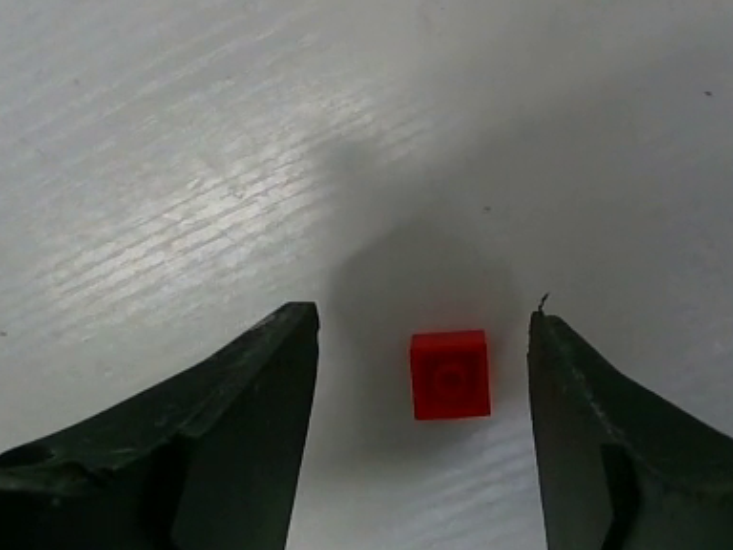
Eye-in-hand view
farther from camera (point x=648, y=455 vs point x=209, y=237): point x=209, y=237
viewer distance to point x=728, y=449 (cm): 8
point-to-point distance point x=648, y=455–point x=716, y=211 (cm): 9
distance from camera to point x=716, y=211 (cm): 15
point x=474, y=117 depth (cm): 15
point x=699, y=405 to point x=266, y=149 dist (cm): 11
